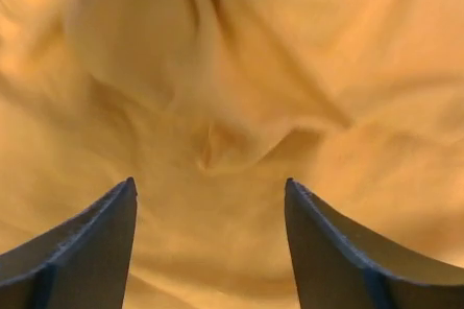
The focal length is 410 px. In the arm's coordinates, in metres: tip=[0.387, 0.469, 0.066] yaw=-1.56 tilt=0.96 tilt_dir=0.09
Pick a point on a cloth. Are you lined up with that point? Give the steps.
Cloth: pixel (355, 52)
Where the gripper would land if it went straight down: (220, 186)
Offset right in the picture ≈ 0.060 m
Offset up in the picture ≈ 0.057 m
Picture right, in the arm's axes = (cos(yaw), sin(yaw)) = (cos(-1.56), sin(-1.56)) = (0.011, -1.000)
Picture up, in the arm's axes = (-sin(yaw), cos(yaw)) = (1.000, 0.011)
Move = offset right · picture right + offset up · picture up = 0.060 · (0.011, -1.000) + 0.057 · (1.000, 0.011) = (0.058, -0.059) m
Target = tip + move = (0.387, 0.469) + (0.058, -0.059) = (0.445, 0.410) m
Length of the move = √(0.058² + (-0.059)²) = 0.083 m
Lined up (within 0.02 m)? 0.083 ≥ 0.02, so no
